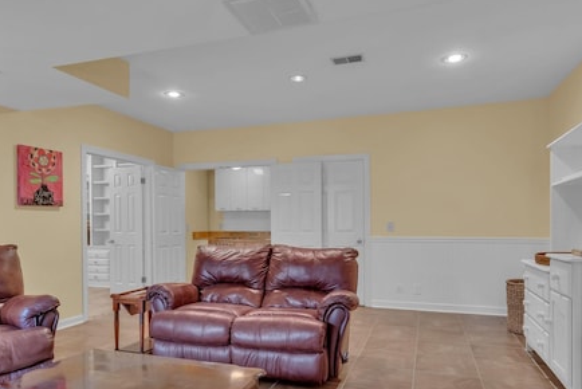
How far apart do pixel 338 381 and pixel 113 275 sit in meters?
4.38

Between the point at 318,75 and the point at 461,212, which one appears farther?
the point at 461,212

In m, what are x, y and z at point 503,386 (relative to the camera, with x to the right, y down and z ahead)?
(1.43, 1.30, 2.78)

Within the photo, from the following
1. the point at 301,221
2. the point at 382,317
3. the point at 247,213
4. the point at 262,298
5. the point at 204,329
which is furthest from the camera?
the point at 247,213

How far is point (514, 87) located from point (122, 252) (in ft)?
17.6

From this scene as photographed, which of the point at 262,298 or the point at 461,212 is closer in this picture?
the point at 262,298

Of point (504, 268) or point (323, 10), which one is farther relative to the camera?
point (504, 268)

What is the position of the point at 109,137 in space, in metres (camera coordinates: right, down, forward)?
(-2.23, -0.69, 5.05)

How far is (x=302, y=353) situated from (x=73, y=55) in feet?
8.08

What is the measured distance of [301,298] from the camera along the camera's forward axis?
330cm

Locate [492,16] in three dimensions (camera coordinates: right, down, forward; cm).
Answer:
(138, -121, 303)

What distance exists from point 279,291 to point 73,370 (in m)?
1.78

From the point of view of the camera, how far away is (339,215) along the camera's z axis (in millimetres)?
5592

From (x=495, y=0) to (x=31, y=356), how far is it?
3.70 meters

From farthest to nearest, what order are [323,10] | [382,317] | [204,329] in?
[382,317], [204,329], [323,10]

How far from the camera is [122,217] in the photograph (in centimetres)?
596

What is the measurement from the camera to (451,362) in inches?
128

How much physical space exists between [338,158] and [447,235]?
1678 mm

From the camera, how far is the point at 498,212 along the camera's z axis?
5028mm

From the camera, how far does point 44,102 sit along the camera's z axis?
368 cm

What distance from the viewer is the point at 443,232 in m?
5.19

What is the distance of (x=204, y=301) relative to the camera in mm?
3530

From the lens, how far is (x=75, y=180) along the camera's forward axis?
456cm
